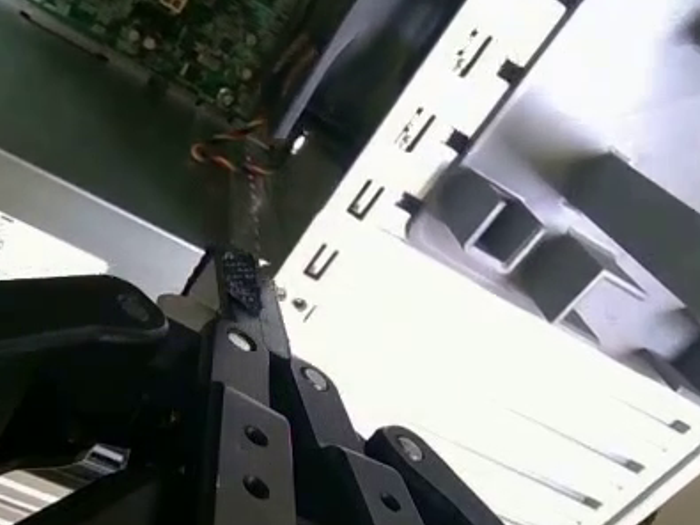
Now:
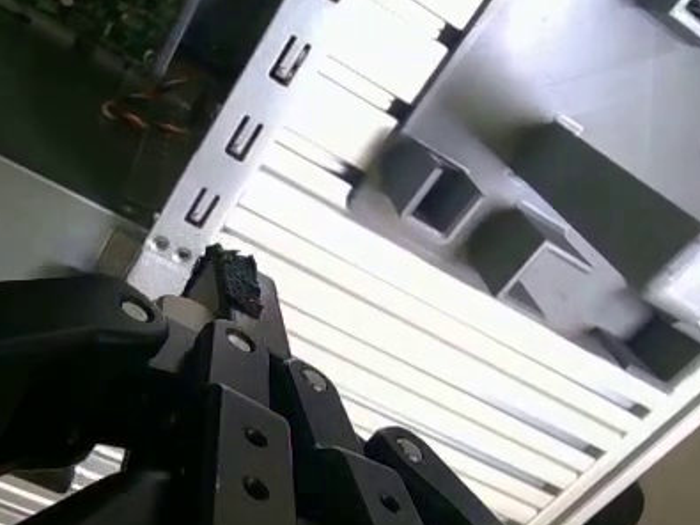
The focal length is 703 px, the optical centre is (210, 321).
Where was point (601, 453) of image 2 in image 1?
[641, 468]
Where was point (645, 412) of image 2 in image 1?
[686, 428]
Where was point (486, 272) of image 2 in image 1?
[541, 298]
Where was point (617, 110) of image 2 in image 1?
[672, 143]
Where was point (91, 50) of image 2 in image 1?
[165, 87]
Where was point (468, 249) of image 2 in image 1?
[524, 275]
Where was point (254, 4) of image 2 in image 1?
[375, 73]
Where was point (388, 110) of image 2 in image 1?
[448, 143]
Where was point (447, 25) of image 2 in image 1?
[507, 61]
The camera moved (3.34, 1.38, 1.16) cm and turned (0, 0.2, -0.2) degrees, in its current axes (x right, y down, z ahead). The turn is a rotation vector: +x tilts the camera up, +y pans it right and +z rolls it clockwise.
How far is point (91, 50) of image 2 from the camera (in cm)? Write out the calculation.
Match in image 1: (165, 87)
Lens distortion: small
Corrected for the turn = (165, 87) rotated by (0, -0.2, 0.2) degrees = (163, 87)
Parallax in x = 163 - 91 = 72 px
Pixels from centre = 163 - 210 = -47 px
Depth = (focal length * move right - pixels from centre * move ahead) / parallax = (703 * 3.34 - (-47) * 1.16) / 72 = (2348.02 - (-54.52)) / 72 = 2402.54 / 72 = 33.4 cm
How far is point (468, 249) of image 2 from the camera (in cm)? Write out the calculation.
Match in image 1: (524, 275)
Lens distortion: small
Corrected for the turn = (524, 275) rotated by (0, -0.2, 0.2) degrees = (521, 276)
Parallax in x = 521 - 468 = 53 px
Pixels from centre = 521 - 210 = 311 px
Depth = (focal length * move right - pixels from centre * move ahead) / parallax = (703 * 3.34 - 311 * 1.16) / 53 = (2348.02 - 360.76) / 53 = 1987.26 / 53 = 37.5 cm
